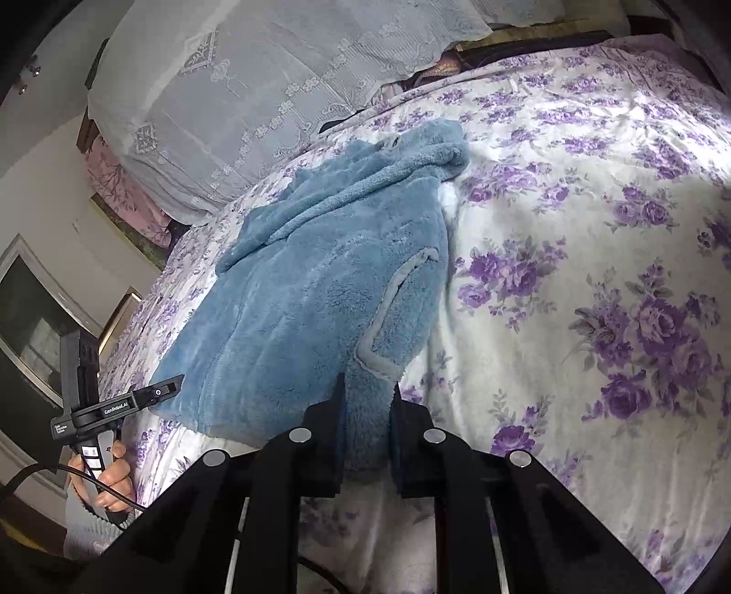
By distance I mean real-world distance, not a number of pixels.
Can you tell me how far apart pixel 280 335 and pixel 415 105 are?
50.3cm

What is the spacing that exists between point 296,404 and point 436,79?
2.523 feet

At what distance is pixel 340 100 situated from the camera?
667 millimetres

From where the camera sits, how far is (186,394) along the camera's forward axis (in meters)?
0.210

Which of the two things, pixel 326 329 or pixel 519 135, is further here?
pixel 519 135

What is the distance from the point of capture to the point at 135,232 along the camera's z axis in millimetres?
1386

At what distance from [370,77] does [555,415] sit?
31.90 inches

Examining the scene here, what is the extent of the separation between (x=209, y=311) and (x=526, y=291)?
1.084ft

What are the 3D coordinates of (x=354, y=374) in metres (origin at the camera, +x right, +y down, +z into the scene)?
(-0.005, 0.034, 0.123)

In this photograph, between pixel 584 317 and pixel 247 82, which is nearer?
pixel 584 317

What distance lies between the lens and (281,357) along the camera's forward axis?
0.158 meters

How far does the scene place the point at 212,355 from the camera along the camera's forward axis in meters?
0.234

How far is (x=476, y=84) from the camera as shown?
0.374 metres

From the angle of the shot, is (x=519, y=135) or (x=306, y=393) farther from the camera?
(x=519, y=135)

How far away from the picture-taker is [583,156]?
15.2 cm

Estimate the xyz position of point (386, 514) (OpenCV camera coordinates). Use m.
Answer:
(0.008, 0.086, 0.087)

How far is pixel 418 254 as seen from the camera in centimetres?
15.9

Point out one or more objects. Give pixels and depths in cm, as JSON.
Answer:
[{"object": "pillows", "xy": [256, 91], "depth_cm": 65.7}]
